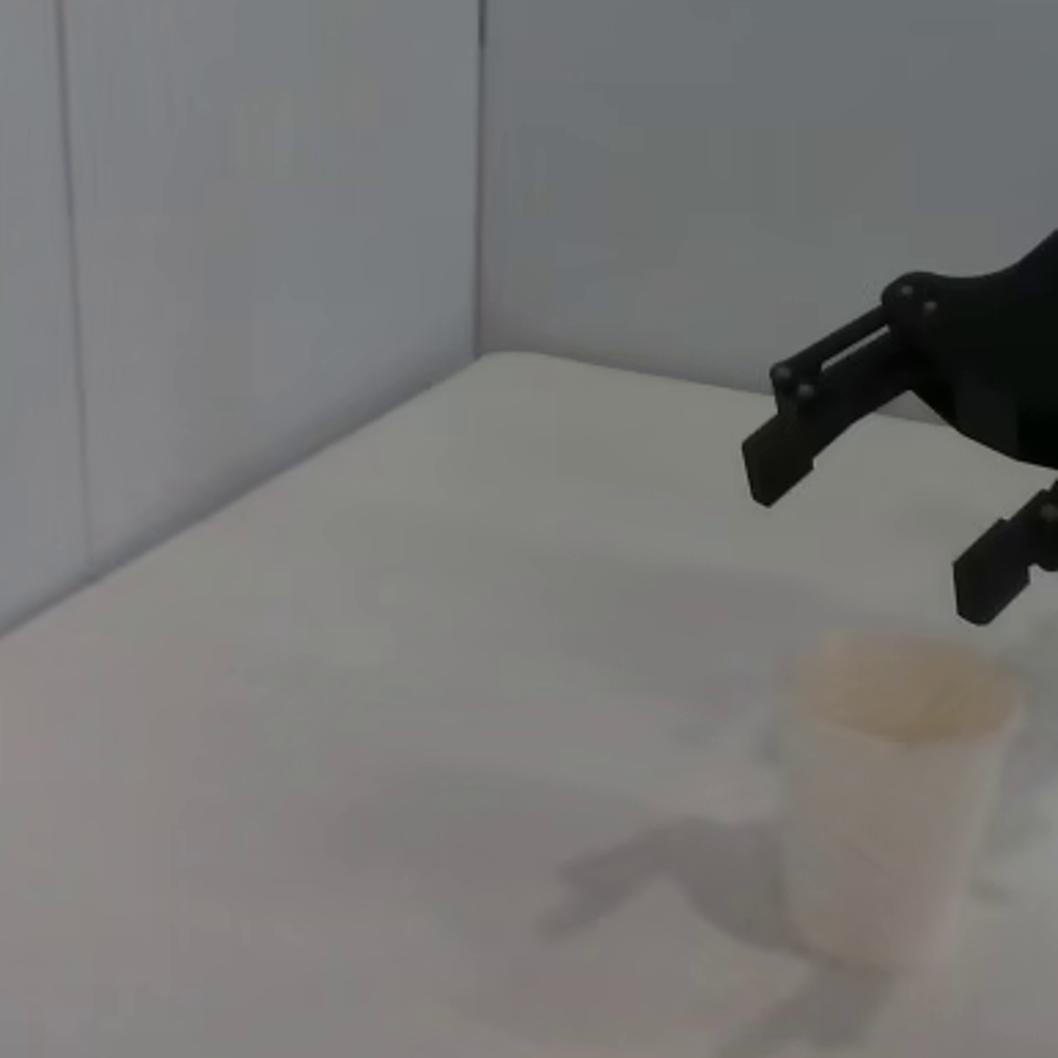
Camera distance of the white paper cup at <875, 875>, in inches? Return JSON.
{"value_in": 18.7}
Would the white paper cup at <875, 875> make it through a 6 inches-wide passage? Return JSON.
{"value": true}
